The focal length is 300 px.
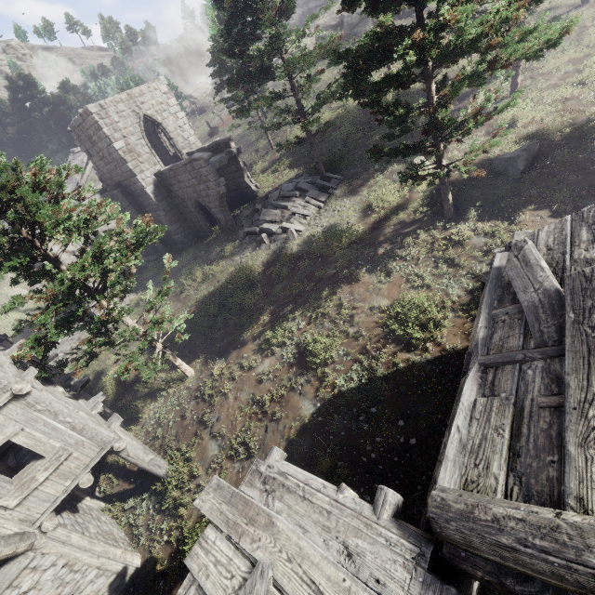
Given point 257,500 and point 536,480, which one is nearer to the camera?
point 536,480

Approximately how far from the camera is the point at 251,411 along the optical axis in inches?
384

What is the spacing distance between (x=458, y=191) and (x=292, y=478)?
40.8 feet

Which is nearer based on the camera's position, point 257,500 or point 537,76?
point 257,500

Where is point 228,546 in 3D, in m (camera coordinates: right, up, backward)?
(-0.87, -3.12, -3.73)

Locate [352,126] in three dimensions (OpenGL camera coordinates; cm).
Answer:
(403, 1244, -2169)

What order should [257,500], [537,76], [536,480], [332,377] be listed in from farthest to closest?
[537,76] → [332,377] → [257,500] → [536,480]

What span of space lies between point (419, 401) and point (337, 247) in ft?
23.7

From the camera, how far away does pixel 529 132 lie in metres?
13.1

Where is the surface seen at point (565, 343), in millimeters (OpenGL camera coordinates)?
(2712, -465, -3008)

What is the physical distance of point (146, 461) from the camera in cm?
881

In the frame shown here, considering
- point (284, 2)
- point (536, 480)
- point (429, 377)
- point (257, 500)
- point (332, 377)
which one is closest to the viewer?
point (536, 480)

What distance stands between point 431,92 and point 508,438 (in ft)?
32.6

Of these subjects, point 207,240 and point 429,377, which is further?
point 207,240

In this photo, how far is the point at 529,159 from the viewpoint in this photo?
11617 mm

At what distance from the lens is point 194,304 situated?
54.4 ft

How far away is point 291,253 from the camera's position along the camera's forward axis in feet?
47.9

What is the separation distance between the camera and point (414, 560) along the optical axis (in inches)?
106

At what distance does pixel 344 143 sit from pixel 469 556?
22.1 meters

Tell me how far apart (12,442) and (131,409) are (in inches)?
152

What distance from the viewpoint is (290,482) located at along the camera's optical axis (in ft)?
13.0

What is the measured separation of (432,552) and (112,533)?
413 inches

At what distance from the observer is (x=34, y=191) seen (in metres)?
8.13
